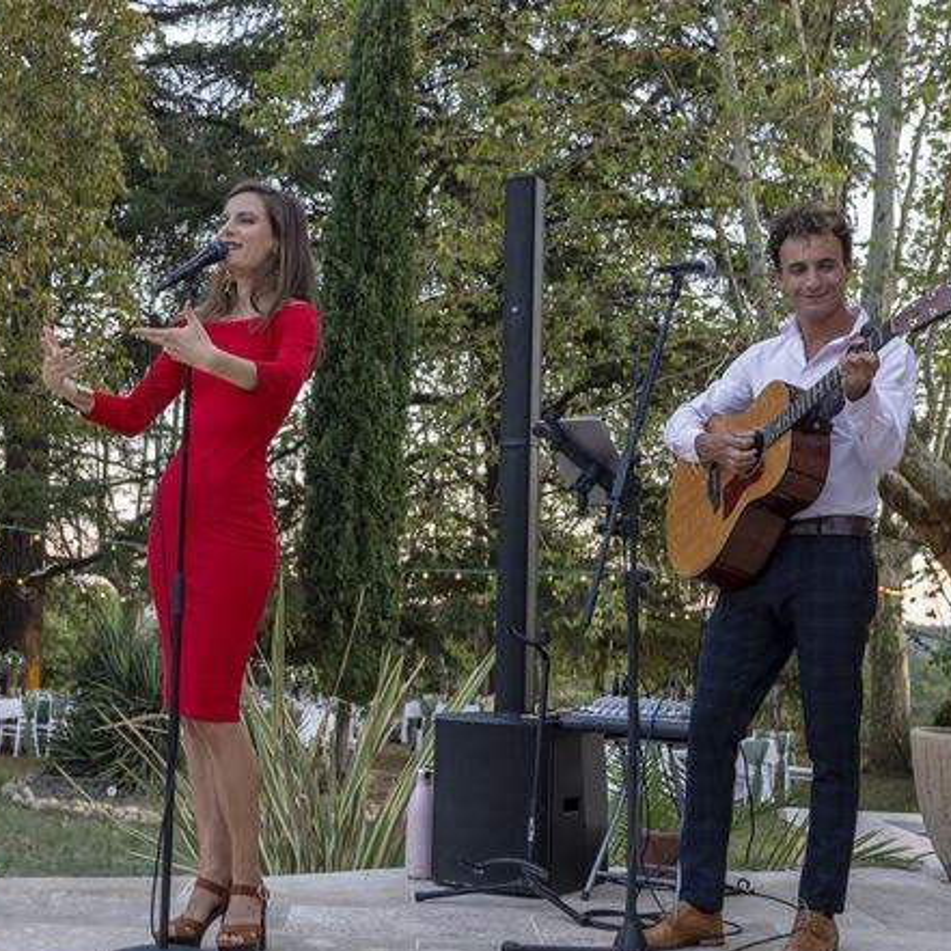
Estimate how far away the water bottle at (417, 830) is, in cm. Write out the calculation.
Opposite edges: (421, 768), (416, 881)
True span ≈ 34.6 cm
Span in pixels = sqrt((421 - 416)^2 + (881 - 768)^2) = 113 px
Focal length ≈ 1560 px
Distance from the camera = focal length * true span / span in pixels = 1560 * 34.6 / 113 = 477.7 cm
